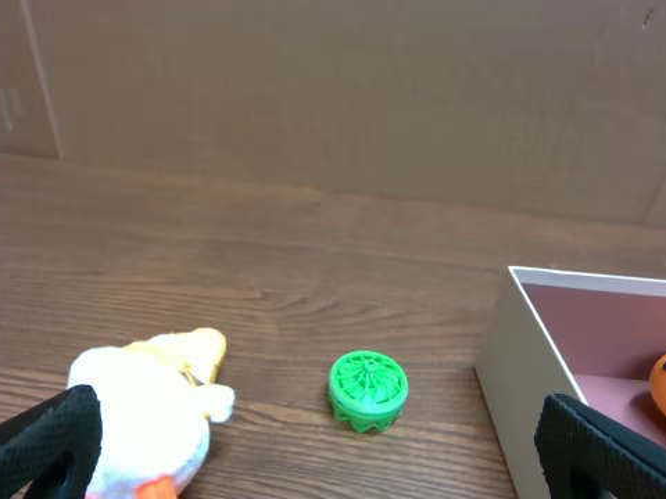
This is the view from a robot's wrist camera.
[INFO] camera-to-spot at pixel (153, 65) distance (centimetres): 55
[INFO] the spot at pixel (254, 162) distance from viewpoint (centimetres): 61
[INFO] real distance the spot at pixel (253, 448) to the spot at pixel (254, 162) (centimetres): 42
